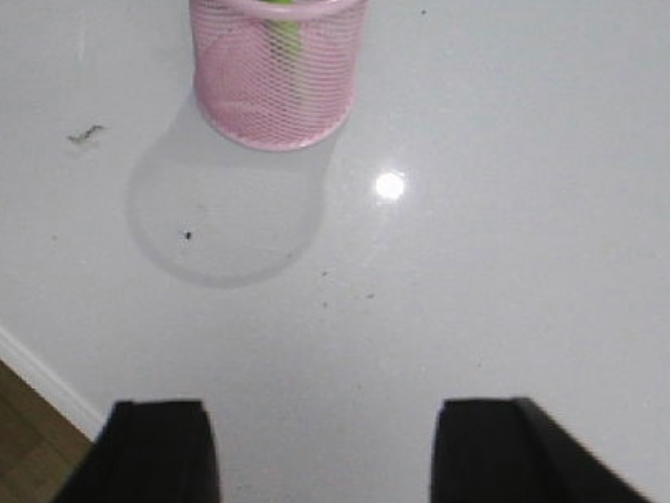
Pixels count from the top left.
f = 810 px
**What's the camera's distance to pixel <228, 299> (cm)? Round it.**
36 cm.

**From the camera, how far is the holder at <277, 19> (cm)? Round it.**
31 cm.

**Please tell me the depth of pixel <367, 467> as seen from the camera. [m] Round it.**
0.33 m.

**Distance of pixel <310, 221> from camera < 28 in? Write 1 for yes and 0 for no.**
1

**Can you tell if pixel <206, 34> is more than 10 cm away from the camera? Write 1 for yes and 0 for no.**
1

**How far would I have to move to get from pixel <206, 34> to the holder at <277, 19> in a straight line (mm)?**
43 mm.

